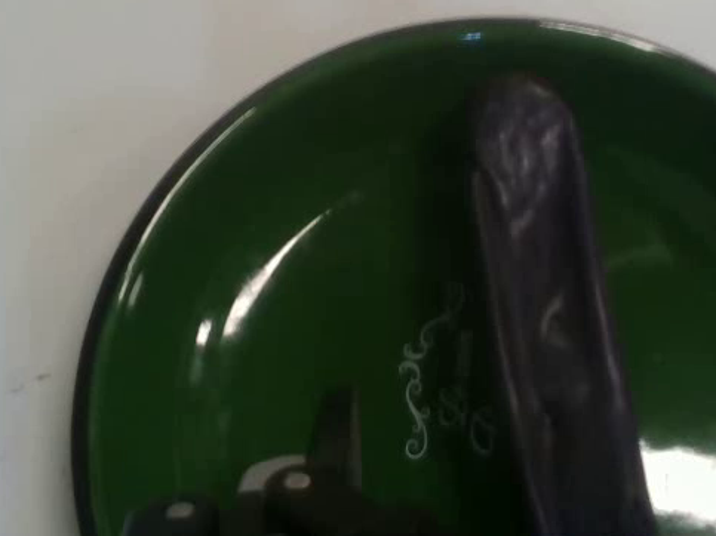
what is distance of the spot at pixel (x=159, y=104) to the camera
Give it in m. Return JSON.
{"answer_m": 0.287}
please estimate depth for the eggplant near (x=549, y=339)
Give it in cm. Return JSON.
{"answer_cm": 22.2}
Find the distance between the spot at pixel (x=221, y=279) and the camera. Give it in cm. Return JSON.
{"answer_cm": 25.6}
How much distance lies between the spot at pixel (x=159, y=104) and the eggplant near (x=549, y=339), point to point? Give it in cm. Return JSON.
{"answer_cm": 14.6}
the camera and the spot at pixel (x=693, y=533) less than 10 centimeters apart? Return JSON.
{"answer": false}
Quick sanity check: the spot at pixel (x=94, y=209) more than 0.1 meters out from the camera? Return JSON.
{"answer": true}
